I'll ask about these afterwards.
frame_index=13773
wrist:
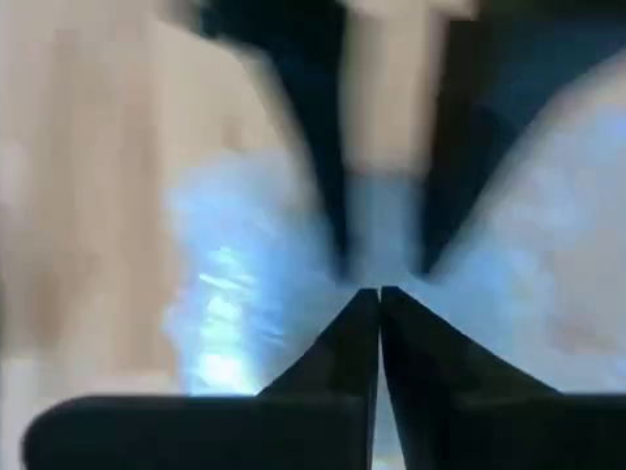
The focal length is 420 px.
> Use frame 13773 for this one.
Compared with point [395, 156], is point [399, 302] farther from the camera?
No
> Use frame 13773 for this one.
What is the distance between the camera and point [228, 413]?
3.4 cm
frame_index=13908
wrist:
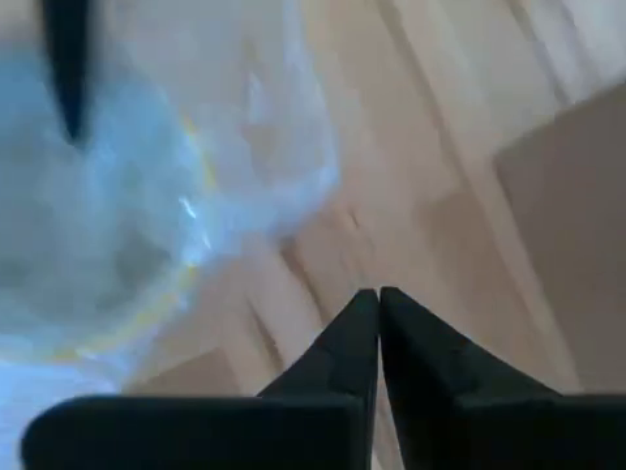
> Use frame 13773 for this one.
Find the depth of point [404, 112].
21.0 cm
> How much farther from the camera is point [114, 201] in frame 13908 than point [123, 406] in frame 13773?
17.6 cm
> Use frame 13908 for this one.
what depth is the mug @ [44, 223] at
20.2 cm
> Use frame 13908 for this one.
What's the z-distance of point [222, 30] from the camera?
24.1 cm
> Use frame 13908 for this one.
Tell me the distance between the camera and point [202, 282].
21.2 cm
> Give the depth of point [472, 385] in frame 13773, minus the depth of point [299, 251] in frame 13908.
-16.8 cm
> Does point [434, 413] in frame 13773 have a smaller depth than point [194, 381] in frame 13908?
Yes
